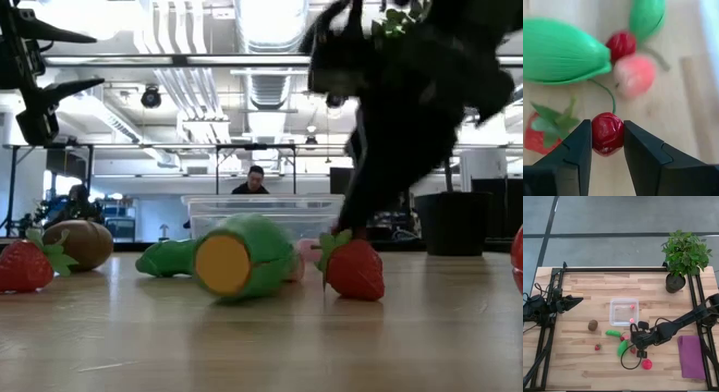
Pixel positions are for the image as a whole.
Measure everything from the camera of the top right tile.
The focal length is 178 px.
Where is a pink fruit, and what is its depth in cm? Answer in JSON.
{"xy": [634, 75], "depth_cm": 12.6}
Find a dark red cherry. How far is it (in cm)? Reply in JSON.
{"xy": [607, 133], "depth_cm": 9.4}
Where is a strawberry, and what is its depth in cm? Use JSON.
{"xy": [541, 133], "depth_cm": 12.1}
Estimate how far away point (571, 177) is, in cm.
4.7
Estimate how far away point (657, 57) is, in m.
0.15
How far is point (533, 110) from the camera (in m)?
0.14
